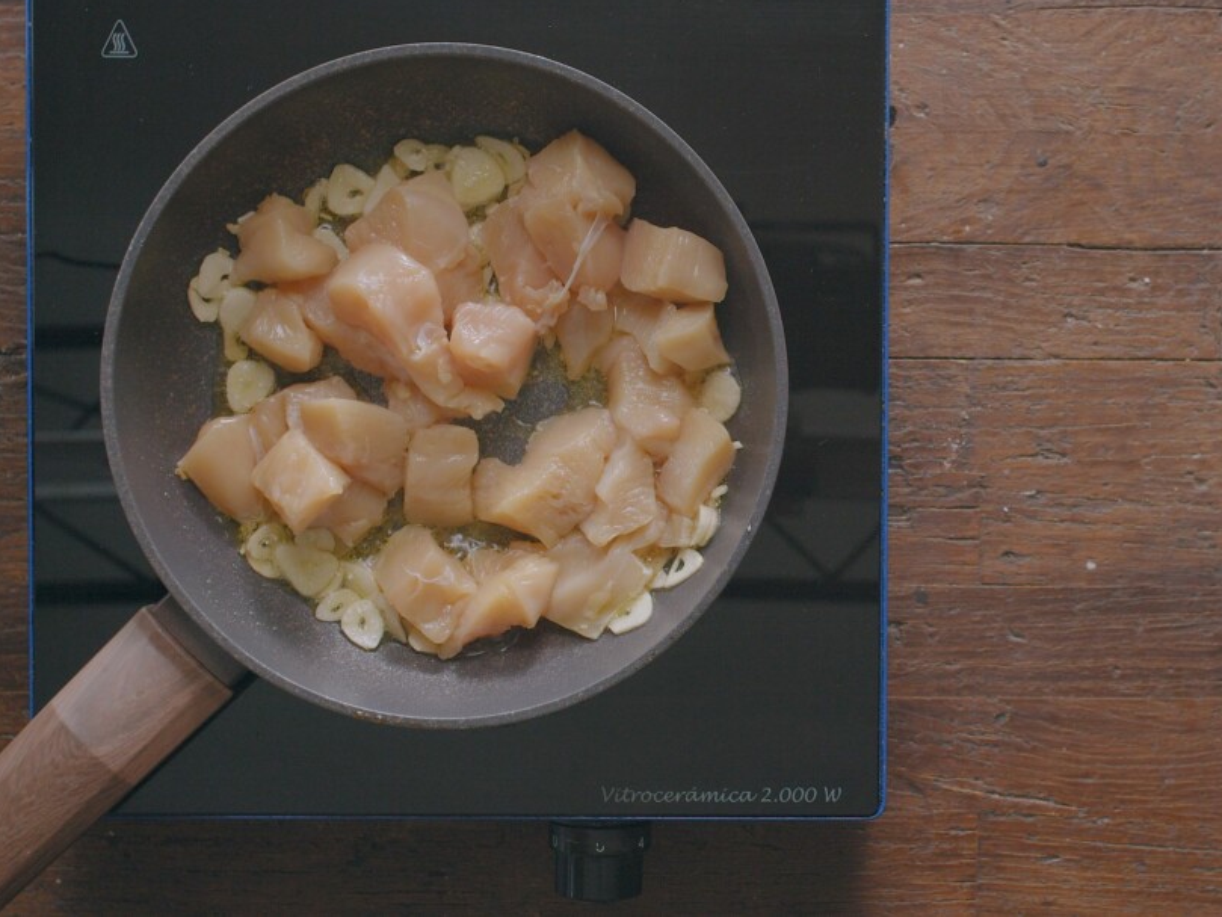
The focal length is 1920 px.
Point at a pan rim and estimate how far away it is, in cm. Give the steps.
Location: (242, 120)
Edge pixels: (231, 653), (635, 103)
Size in pixels = √((635 - 231)² + (653 - 103)²) = 682 px
True size ≈ 22.3 cm
Depth = focal length × true size / size in pixels = 1920 × 22.3 / 682 = 62.8 cm
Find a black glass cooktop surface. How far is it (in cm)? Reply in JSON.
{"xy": [817, 251], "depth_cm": 70.3}
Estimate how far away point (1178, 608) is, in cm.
76.9
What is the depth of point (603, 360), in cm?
70.2
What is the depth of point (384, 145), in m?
0.697
